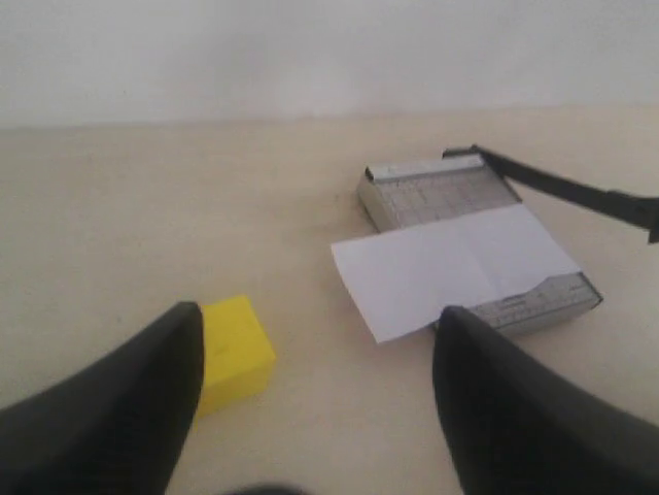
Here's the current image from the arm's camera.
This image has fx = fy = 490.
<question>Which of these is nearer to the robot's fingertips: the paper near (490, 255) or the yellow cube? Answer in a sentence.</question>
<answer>When the paper and the yellow cube are compared by distance to the fingertips, the closer is the yellow cube.</answer>
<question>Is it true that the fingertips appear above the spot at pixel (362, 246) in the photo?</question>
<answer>No.</answer>
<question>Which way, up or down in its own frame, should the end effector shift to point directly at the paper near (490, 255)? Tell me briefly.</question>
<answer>Go down.</answer>
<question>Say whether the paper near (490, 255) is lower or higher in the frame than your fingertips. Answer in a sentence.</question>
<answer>In the frame, the paper near (490, 255) appears higher than the fingertips.</answer>
